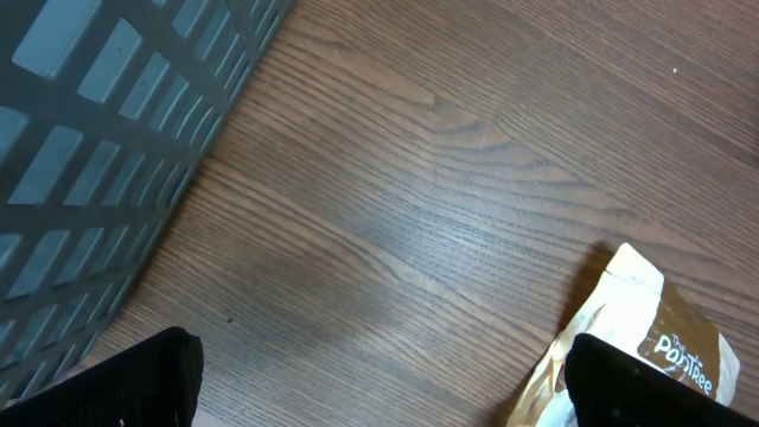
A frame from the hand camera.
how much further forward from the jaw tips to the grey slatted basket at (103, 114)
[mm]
63 mm or so.

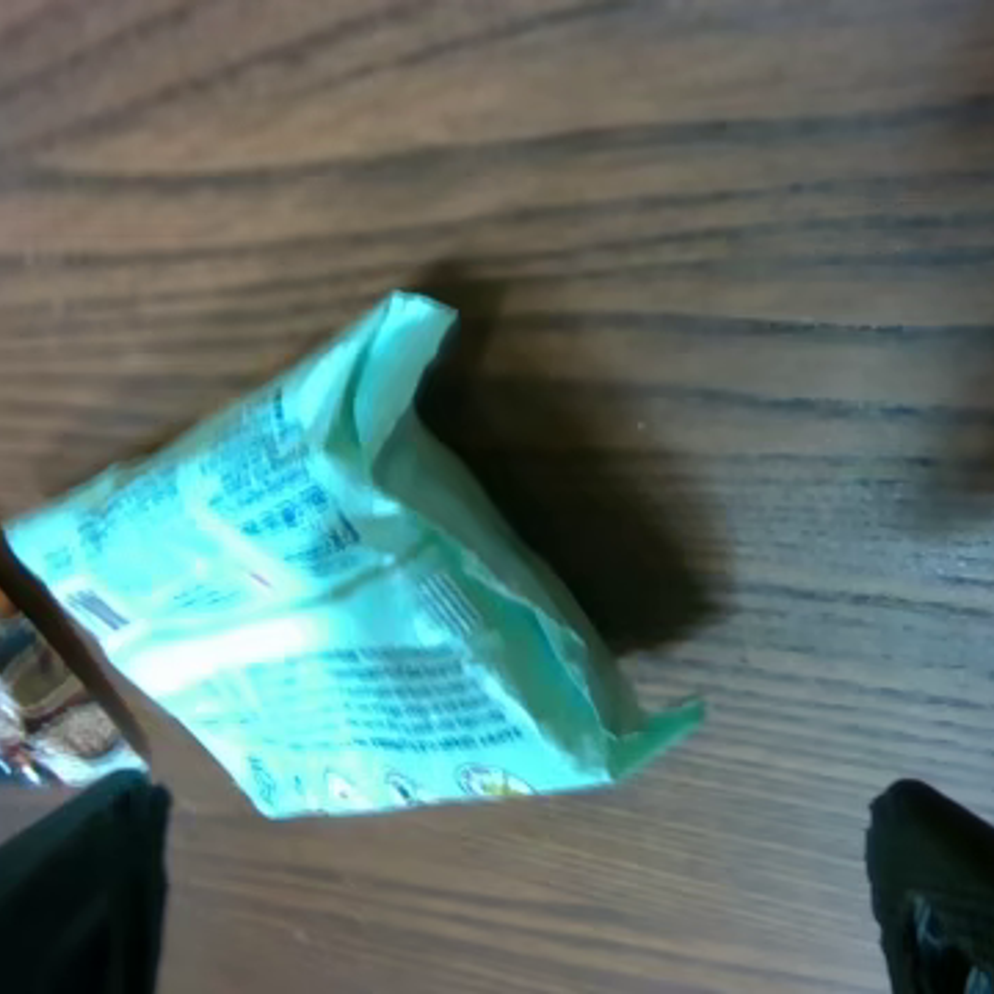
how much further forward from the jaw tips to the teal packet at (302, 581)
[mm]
36 mm or so.

